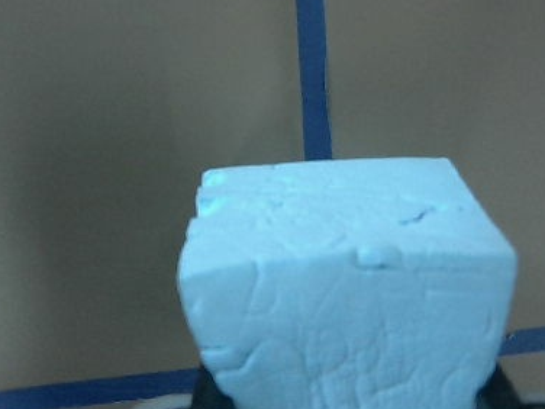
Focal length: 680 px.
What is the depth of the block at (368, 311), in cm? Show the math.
True size ≈ 6.2 cm
Endpoints: (184, 311), (508, 311)
Apparent size = 508 - 184 = 324 px
Depth = focal length * true size / apparent size = 680 * 6.2 / 324 = 13.0 cm
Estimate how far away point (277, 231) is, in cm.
13.8
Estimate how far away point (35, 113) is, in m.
0.23
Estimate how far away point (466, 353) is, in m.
0.13
